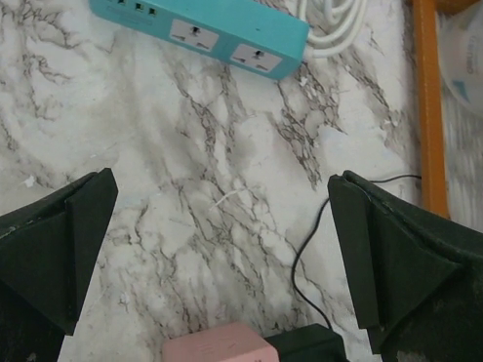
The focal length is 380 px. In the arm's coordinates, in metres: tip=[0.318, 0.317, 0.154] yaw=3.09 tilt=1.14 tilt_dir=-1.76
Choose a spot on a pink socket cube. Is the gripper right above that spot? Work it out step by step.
Pink socket cube: pixel (232, 342)
Going straight down, the gripper lands at: (175, 203)
Gap right in the image ≈ 0.033 m
Gap up in the image ≈ -0.086 m
Image right, in the arm's axes = (cos(yaw), sin(yaw)) = (cos(3.09), sin(3.09)) = (-0.999, 0.052)
Image up, in the arm's axes = (-sin(yaw), cos(yaw)) = (-0.052, -0.999)
Move = gap right × image right + gap up × image up = 0.033 × (-0.999, 0.052) + (-0.086) × (-0.052, -0.999) = (-0.028, 0.088) m
New position = tip + move = (0.318, 0.317) + (-0.028, 0.088) = (0.290, 0.405) m
Length of the move = √((-0.028)² + 0.088²) = 0.092 m
Lined up (within 0.02 m)? 0.092 ≥ 0.02, so no
